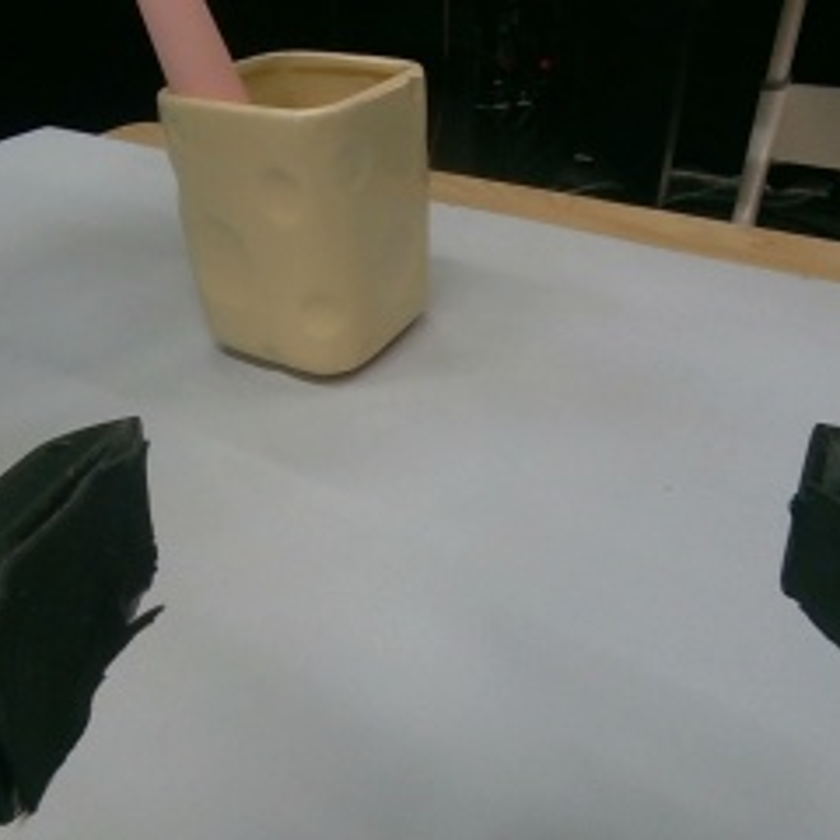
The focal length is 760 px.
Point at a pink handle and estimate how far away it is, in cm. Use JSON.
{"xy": [194, 54], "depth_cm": 27.1}
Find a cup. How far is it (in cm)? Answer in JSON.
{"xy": [302, 166], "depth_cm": 25.9}
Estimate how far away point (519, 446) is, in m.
0.280
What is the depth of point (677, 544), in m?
0.238
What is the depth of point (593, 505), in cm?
25.4
